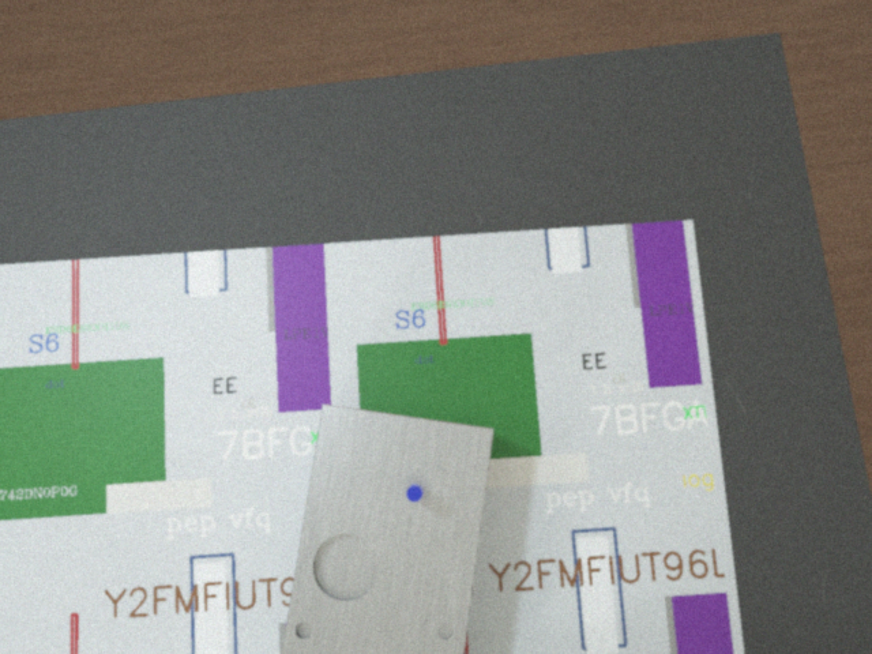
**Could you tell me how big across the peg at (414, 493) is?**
0.9 centimeters

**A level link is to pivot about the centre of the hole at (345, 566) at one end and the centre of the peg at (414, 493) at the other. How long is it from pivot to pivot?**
6.1 centimeters

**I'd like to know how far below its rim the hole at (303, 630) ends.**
0.6 centimeters

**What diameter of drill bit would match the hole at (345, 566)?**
3.9 centimeters

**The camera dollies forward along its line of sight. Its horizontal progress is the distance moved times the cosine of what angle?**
81 deg

